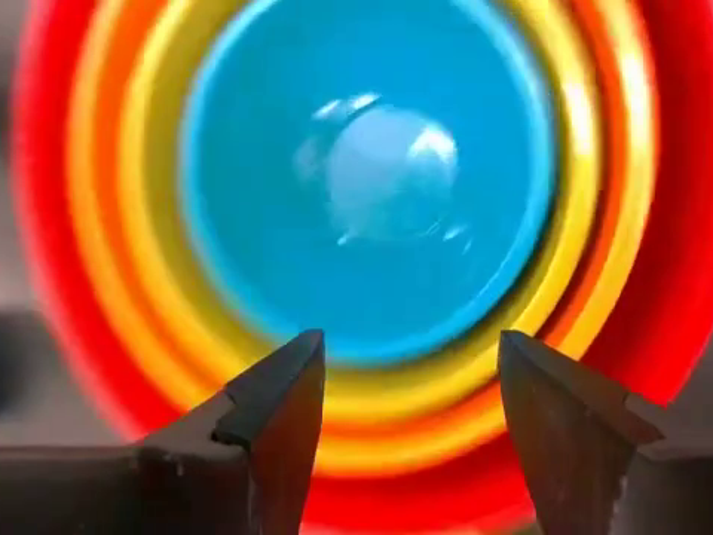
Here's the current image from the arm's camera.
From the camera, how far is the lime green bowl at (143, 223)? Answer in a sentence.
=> I'd estimate 22.1 centimeters.
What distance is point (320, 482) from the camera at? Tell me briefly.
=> 20.2 centimeters.
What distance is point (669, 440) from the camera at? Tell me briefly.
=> Close to 5.9 centimeters.
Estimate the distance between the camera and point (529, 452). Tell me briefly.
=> About 8.7 centimeters from the camera.
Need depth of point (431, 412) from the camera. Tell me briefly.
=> 19.6 centimeters or so.
